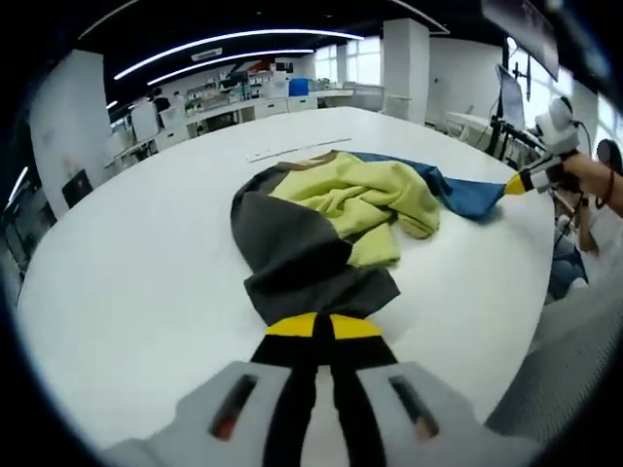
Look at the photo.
<question>Please tell me the depth of pixel (305, 154) as seen from the camera. (Unit: inches)</question>
<answer>It's about 18.3in away.</answer>
<question>the depth at pixel (250, 232), in inches?</question>
<answer>9.0in from the camera.</answer>
<question>Would you say the thin line marking @ (292, 148) sits under 40in away from the camera?</question>
<answer>yes</answer>
<question>Pixel (152, 279) closer than 18in to the lens?</question>
<answer>yes</answer>
<question>What's the distance from my viewpoint to pixel (203, 84), in inches?</question>
<answer>Looks like 170.3in.</answer>
<question>distance camera pixel (239, 181)
(Unit: inches)</question>
<answer>Approximately 14.8in.</answer>
<question>What's the z-distance of pixel (305, 57) from the camera, in inches?</question>
<answer>It's 207.8in away.</answer>
<question>What's the distance to pixel (248, 108) from the camera position, in inches?</question>
<answer>That's 84.1in.</answer>
